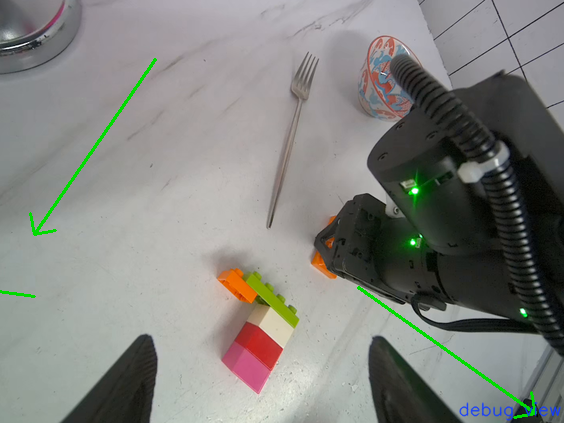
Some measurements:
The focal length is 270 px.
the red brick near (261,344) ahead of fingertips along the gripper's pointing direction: 91 mm
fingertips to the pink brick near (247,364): 15 mm to the left, then 130 mm down, then 79 mm forward
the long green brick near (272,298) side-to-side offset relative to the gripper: 7 mm to the right
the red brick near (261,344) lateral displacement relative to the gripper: 3 mm to the left
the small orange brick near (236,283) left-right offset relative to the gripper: 25 mm to the left
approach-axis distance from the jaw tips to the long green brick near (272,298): 118 mm
